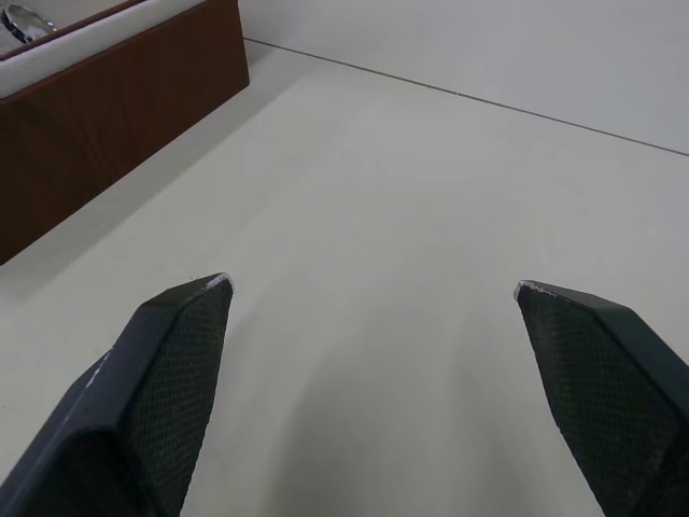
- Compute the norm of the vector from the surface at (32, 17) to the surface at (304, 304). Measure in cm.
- 17.8 cm
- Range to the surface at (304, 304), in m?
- 0.148 m
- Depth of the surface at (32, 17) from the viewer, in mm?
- 185 mm
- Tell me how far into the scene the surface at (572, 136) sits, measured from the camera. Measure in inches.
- 8.4 in
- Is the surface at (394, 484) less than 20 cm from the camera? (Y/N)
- Y
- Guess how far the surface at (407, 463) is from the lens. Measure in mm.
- 115 mm
